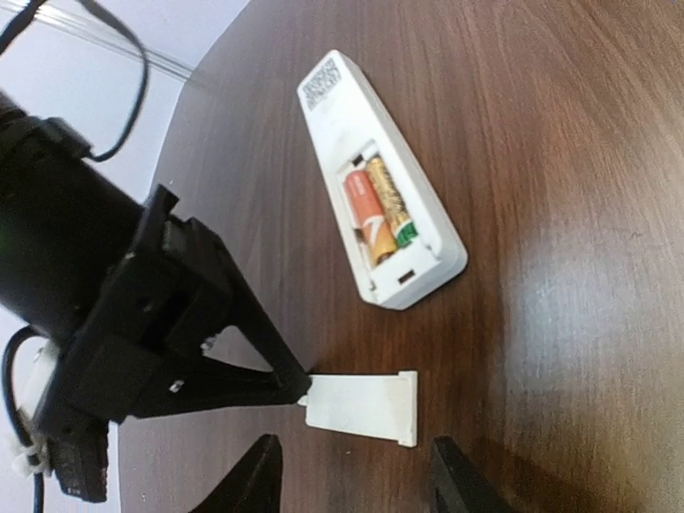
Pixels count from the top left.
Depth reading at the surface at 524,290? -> approx. 10.3 centimetres
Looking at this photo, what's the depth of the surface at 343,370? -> approx. 14.9 centimetres
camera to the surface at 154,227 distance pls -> approx. 8.4 centimetres
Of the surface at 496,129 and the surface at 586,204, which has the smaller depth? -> the surface at 586,204
